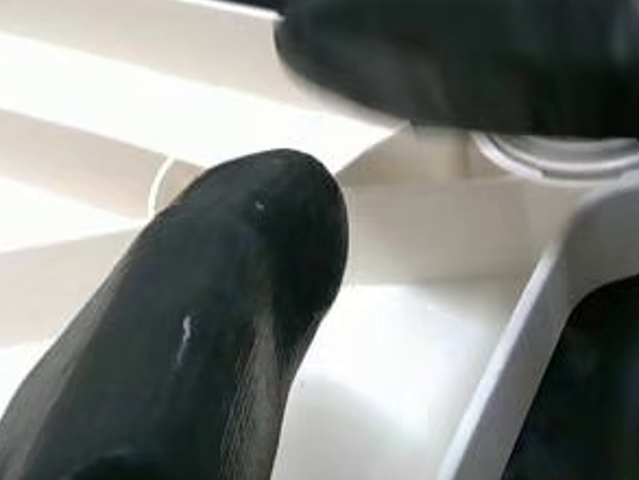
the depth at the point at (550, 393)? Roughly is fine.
7 inches
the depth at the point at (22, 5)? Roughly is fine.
11 inches
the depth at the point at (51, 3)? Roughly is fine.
11 inches
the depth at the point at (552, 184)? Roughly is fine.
7 inches
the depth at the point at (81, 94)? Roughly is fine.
10 inches
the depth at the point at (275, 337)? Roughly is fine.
3 inches
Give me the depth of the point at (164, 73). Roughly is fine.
10 inches
